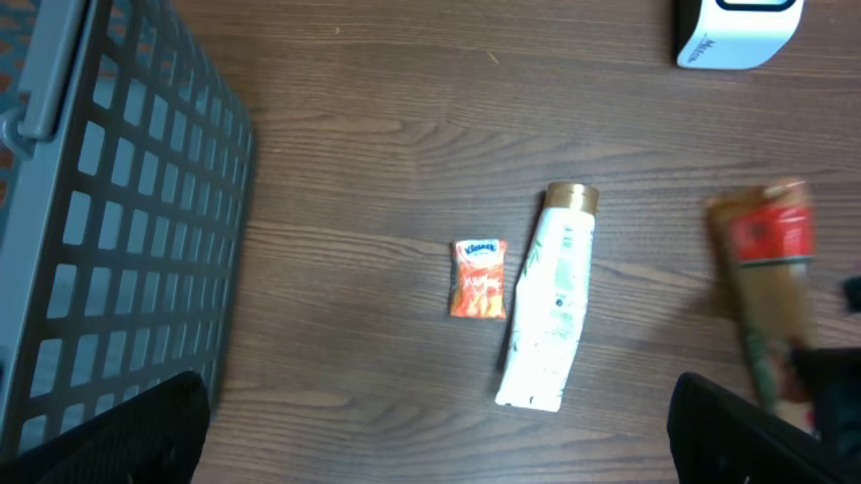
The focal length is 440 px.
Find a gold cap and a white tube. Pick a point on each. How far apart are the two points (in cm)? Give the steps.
Gold cap: pixel (569, 195), depth ≈ 40.7 cm
White tube: pixel (552, 295), depth ≈ 39.6 cm
Gap in the image plane ≈ 9.4 cm
Depth gap = 40.7 - 39.6 = 1.1 cm
Total distance = √(gap in the image plane² + depth gap²) = √(9.4² + 1.1²) = 9.5 cm
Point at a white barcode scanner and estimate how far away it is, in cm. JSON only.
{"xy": [733, 31], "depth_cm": 39.9}
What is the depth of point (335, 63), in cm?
47.2
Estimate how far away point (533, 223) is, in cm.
44.0
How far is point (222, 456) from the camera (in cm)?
42.6
